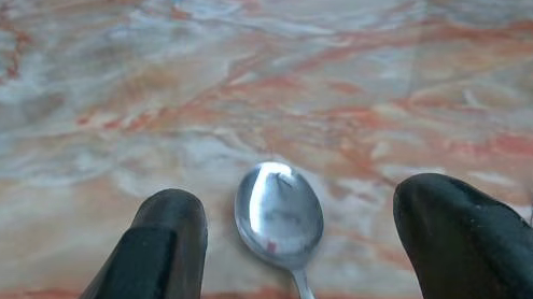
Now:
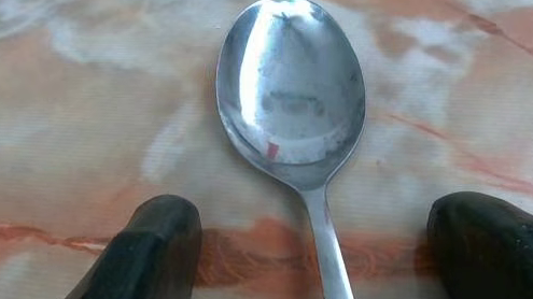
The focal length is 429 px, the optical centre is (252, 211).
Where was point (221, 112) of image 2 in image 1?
[238, 224]
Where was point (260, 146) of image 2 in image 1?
[262, 244]
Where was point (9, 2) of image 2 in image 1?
[84, 159]
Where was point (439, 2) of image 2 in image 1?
[365, 170]
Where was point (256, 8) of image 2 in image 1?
[258, 167]
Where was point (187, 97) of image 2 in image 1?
[212, 218]
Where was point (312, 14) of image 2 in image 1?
[291, 173]
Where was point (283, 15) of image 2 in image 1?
[275, 173]
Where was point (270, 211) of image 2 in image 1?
[270, 282]
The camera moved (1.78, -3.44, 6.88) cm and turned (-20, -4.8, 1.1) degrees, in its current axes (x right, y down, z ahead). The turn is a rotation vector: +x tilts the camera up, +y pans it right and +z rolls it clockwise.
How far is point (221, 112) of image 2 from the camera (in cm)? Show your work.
Same point in image 1: (238, 224)
Lens distortion: small
Corrected for the turn = (238, 224) rotated by (20, 4.8, -1.1) degrees = (273, 69)
Shift in x = 273 − 221 = 52 px
Pixels from centre = 273 − 252 = 21 px
Depth = (focal length × move right − pixels from centre × move ahead) / shift = (429 × 1.78 − 21 × 6.88) / 52 = (763.62 − 144.48) / 52 = 619.14 / 52 = 11.9 cm
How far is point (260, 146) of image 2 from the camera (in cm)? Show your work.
Same point in image 1: (262, 244)
Lens distortion: small
Corrected for the turn = (262, 244) rotated by (20, 4.8, -1.1) degrees = (299, 90)
Shift in y = 90 − 146 = -56 px
Pixels from centre = 90 − 211 = -121 px
Depth = (focal length × move down − pixels from centre × move ahead) / shift = (429 × (-3.44) − (-121) × 6.88) / (-56) = (-1475.76 − (-832.48)) / (-56) = -643.28 / (-56) = 11.5 cm
